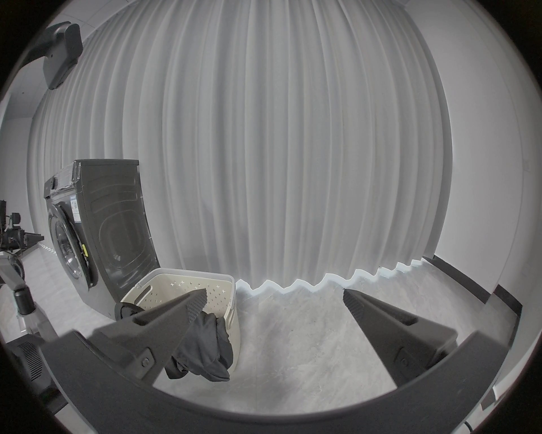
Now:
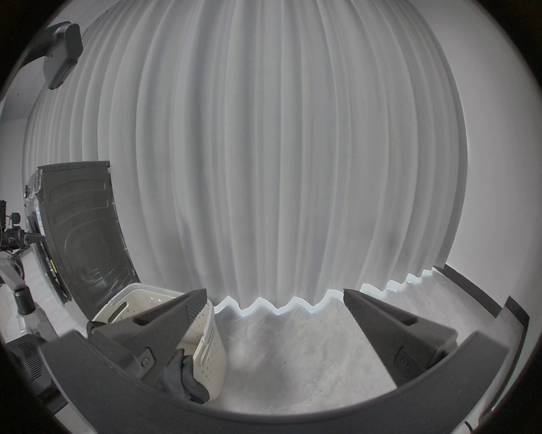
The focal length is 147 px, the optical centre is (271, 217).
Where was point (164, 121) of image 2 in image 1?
[191, 129]
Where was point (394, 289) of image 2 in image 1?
[385, 275]
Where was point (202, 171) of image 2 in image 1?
[225, 172]
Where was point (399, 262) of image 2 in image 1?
[387, 250]
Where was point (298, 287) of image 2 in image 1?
[301, 271]
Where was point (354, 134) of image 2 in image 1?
[345, 143]
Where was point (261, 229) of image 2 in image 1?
[271, 219]
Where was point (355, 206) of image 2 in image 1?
[346, 201]
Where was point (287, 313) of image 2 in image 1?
[291, 292]
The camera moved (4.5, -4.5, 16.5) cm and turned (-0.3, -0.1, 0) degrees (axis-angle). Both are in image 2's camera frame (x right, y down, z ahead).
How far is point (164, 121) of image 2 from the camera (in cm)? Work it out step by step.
Same point in image 1: (191, 129)
Lens distortion: too large to triangulate
Depth by eye ~ 49.1 cm
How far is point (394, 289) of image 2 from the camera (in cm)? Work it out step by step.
Same point in image 1: (385, 275)
Lens distortion: too large to triangulate
Depth by eye ~ 76.0 cm
